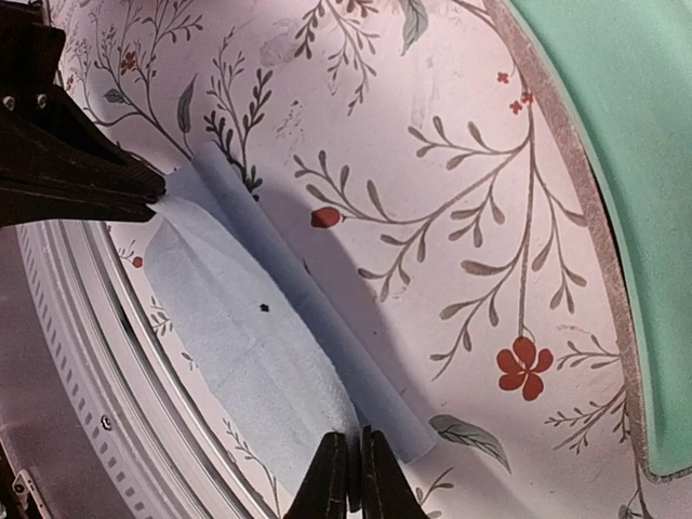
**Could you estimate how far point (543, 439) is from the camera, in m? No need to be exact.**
The camera is 0.09 m from point (543, 439).

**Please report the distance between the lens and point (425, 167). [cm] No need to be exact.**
I'd say 11 cm.

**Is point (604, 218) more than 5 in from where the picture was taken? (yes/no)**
No.

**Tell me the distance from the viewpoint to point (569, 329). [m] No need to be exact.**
The camera is 0.09 m from point (569, 329).

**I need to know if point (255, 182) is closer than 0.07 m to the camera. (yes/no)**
No.

